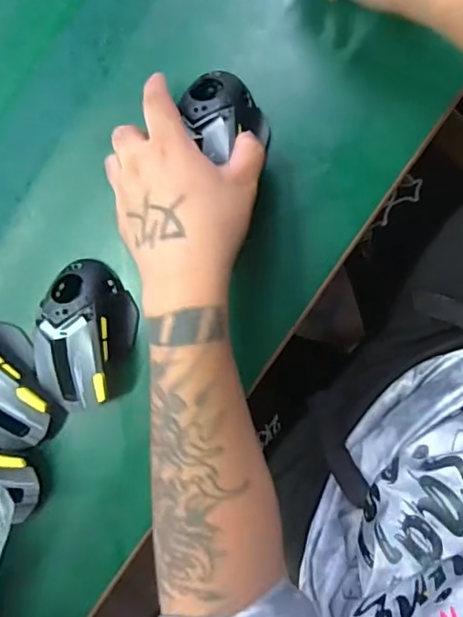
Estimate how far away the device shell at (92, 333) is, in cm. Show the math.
Edges: (86, 258), (86, 407)
True size ≈ 12.0 cm
Size in pixels = 407 − 258 = 149 px
Focal length ≈ 510 px
Depth = focal length × true size ÷ size in pixels = 510 × 12.0 ÷ 149 = 41.1 cm
